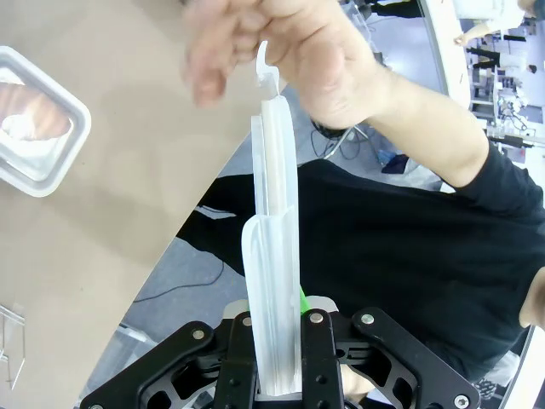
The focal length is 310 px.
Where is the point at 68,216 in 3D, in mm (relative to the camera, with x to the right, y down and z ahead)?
(-300, 8, 390)

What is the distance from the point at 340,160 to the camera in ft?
7.767

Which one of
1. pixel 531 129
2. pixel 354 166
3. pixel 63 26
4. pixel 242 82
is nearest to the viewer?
pixel 63 26

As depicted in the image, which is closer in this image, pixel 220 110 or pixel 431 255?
pixel 431 255

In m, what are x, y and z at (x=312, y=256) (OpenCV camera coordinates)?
(0.078, 0.087, 0.589)

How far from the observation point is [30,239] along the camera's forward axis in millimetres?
350

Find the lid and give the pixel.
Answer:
[278,239]

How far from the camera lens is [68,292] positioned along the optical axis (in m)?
0.404

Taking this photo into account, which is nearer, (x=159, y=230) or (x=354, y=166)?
(x=159, y=230)

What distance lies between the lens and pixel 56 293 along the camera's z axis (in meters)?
0.389

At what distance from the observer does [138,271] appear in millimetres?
489

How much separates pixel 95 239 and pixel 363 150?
2464mm

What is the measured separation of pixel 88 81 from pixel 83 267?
0.282 m

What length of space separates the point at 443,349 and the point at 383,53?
8.400 ft

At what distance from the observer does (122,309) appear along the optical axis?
477mm

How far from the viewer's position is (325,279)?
558 millimetres

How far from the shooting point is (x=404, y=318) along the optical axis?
1.516 feet

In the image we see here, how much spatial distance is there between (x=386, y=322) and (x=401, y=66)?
3.019 metres
